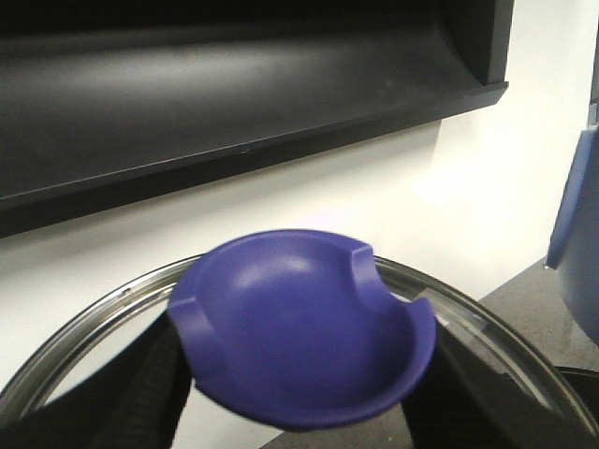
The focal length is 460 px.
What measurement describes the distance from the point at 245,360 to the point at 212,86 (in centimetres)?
24.5

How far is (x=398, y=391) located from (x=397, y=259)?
462mm

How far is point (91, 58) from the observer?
0.910ft

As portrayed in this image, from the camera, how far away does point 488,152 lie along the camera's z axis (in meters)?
0.608

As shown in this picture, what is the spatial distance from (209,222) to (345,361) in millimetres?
286

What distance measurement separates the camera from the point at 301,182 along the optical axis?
0.429 m

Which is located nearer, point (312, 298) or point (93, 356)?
point (312, 298)

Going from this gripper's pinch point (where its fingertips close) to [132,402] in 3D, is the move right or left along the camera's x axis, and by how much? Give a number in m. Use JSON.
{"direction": "left", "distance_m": 0.028}

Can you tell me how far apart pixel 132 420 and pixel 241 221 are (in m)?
0.318

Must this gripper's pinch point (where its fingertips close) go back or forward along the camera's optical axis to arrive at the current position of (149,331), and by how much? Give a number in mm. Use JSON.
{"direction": "back", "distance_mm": 24}

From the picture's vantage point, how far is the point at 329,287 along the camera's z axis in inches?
4.75

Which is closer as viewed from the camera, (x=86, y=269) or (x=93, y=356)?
(x=93, y=356)

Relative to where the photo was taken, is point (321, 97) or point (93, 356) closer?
point (93, 356)

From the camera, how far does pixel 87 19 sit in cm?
27.7

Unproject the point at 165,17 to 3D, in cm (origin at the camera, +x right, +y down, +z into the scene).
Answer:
(-8.8, -12.4, 30.5)

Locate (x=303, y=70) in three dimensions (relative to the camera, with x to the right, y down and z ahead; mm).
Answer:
(3, -106, 360)

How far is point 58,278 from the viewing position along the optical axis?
314 millimetres

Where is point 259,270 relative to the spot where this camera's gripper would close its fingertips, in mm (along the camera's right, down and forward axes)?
(-10, -16, 7)

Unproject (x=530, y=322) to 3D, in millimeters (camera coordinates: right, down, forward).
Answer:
(307, 155, 622)

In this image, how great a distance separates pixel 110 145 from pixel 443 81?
30.8 centimetres

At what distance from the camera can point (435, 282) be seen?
185 mm

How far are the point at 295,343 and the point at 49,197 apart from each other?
0.182 m

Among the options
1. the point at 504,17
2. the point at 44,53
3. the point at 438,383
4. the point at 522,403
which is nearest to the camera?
the point at 522,403

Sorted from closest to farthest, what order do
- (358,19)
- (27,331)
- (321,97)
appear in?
(27,331) < (321,97) < (358,19)

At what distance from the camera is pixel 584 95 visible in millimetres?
741

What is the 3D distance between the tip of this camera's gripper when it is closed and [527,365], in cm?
8.6

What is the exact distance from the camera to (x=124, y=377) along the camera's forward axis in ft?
0.254
